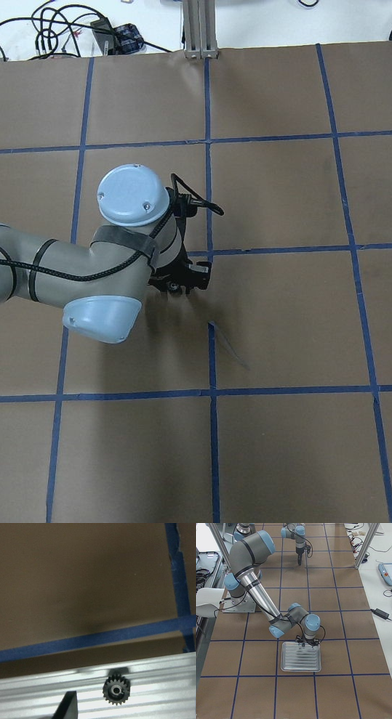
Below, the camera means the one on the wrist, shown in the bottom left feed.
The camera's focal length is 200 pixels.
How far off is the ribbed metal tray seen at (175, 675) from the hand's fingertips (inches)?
My estimate: 1.4 inches.
